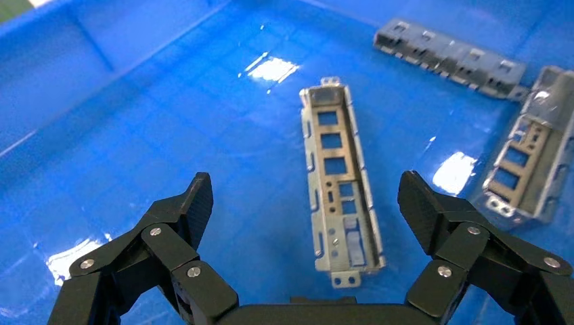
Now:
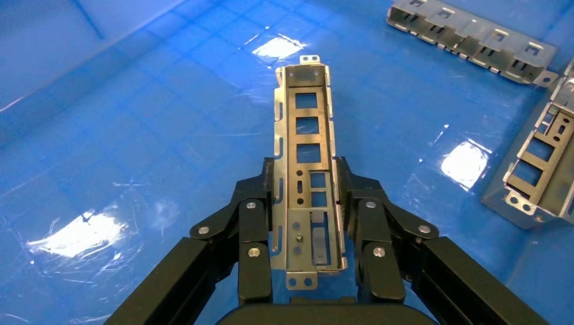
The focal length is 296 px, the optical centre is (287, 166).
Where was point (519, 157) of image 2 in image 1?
[496, 165]
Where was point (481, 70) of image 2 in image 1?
[461, 87]
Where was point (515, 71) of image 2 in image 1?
[491, 87]
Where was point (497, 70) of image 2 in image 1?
[475, 86]
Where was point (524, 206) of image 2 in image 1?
[503, 209]
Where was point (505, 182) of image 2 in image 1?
[485, 188]
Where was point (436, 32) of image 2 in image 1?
[419, 54]
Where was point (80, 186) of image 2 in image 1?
[99, 209]
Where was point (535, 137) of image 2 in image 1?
[510, 146]
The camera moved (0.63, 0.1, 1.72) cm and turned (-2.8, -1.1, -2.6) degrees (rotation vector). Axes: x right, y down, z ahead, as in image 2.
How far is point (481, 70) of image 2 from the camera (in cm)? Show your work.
Match in image 1: (461, 87)
Lens distortion: small
Without the rotation = (461, 87) rotated by (2.8, 1.1, 2.6) degrees = (475, 79)
Shift in y = 79 - 70 = 9 px, too small to triangulate
Depth by eye ≈ 22.2 cm
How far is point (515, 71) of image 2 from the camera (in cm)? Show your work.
Match in image 1: (491, 87)
Lens distortion: small
Without the rotation = (491, 87) rotated by (2.8, 1.1, 2.6) degrees = (506, 80)
Shift in x = 506 - 515 = -9 px, too small to triangulate
Depth by eye ≈ 21.1 cm
